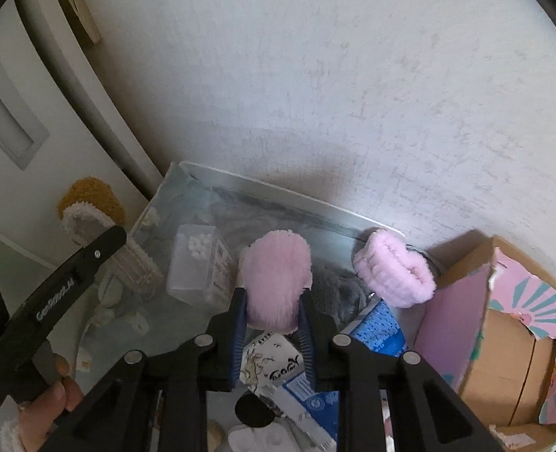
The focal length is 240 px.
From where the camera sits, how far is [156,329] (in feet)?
0.77

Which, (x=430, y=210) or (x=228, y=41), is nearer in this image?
(x=228, y=41)

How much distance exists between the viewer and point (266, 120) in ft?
0.45

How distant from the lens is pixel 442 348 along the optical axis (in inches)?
6.00

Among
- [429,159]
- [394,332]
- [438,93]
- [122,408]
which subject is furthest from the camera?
[394,332]

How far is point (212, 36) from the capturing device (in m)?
0.09

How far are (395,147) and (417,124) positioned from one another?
22 millimetres

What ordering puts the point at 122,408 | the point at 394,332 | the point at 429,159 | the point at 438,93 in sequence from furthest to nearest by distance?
the point at 394,332
the point at 429,159
the point at 438,93
the point at 122,408

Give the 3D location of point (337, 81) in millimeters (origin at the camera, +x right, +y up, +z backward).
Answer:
(30, 72, -98)

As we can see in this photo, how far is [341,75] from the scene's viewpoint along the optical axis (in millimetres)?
94

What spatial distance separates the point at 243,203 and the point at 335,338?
0.623ft

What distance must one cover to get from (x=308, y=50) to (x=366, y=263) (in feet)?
0.58

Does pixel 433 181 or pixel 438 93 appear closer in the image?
pixel 438 93

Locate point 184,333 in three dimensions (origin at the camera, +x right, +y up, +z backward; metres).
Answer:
(-0.105, -0.123, -0.232)

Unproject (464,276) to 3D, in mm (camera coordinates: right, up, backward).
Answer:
(170, -44, -160)

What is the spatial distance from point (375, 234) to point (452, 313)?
0.11 meters

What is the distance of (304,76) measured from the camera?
102 millimetres

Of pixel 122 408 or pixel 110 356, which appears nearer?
pixel 122 408

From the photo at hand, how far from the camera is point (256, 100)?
125 millimetres

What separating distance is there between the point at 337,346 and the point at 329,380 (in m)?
0.01

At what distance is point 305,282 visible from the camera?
12.0 cm

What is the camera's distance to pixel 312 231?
239 millimetres

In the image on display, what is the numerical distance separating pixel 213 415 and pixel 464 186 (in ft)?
0.99
